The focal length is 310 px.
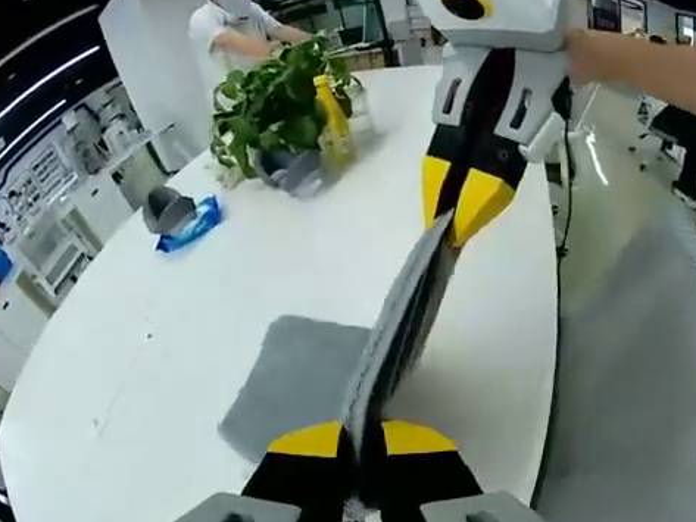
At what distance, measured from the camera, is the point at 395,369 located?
0.122 m

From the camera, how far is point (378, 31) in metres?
1.514

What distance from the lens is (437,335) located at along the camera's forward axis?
1.113 feet

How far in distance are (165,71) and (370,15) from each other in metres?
2.120

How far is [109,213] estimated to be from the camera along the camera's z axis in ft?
6.682

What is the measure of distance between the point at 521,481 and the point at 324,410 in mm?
216

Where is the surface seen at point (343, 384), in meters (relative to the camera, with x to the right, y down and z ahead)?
(-0.006, 0.133, 0.320)

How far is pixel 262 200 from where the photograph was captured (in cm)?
67.0

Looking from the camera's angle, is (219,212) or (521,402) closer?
(521,402)

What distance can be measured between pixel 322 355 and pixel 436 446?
0.941ft

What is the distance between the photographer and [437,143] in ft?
0.581

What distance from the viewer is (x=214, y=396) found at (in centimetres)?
34.9

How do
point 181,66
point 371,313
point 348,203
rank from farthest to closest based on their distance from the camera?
point 181,66
point 348,203
point 371,313

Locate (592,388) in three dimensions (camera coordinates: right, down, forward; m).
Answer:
(0.235, 0.121, 0.214)

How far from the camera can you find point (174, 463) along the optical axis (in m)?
0.288

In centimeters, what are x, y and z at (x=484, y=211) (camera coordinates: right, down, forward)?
(7.3, -2.8, 15.6)

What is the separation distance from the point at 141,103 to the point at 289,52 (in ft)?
11.157

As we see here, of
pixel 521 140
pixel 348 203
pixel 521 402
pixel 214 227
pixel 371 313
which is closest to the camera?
pixel 521 140

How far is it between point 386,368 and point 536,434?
0.774 ft

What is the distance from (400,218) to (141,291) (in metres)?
0.548

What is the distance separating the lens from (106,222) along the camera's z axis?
2.021 m

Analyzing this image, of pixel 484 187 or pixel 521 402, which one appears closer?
pixel 484 187

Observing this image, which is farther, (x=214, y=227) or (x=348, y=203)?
(x=214, y=227)
